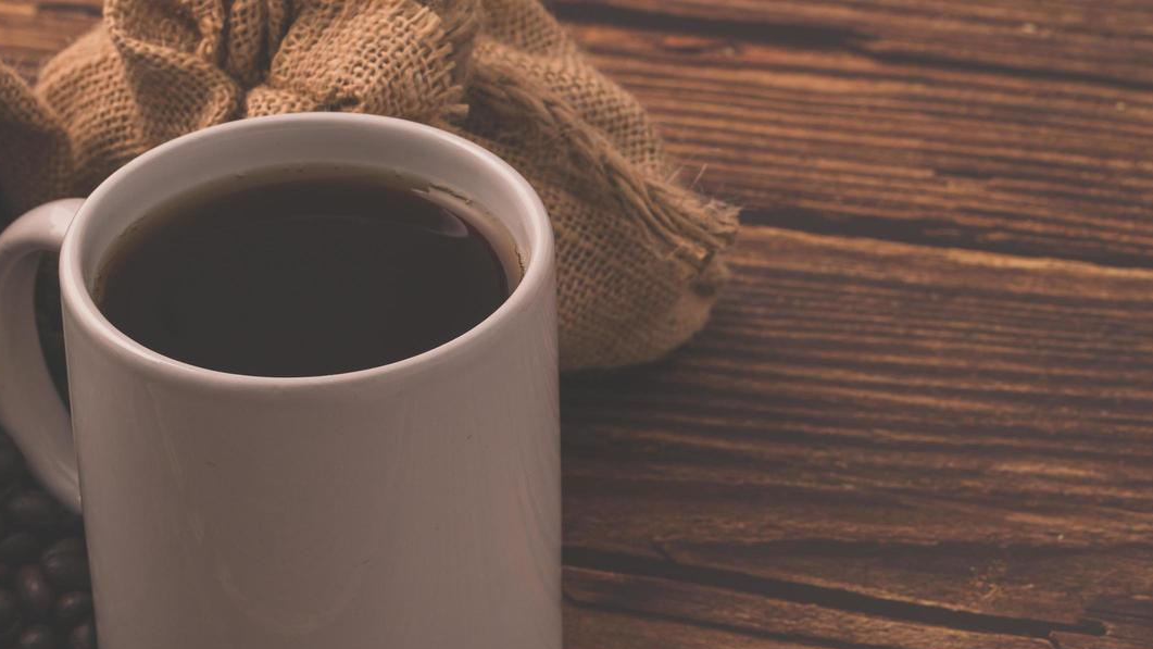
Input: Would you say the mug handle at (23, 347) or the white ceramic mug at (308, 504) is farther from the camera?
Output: the mug handle
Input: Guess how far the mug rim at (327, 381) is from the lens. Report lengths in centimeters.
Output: 47.0 centimeters
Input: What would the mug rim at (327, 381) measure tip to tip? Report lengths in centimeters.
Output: 7.9 centimeters
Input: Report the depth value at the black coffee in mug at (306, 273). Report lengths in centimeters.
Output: 51.7 centimeters
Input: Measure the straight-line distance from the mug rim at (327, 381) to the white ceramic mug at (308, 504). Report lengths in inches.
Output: 0.9 inches
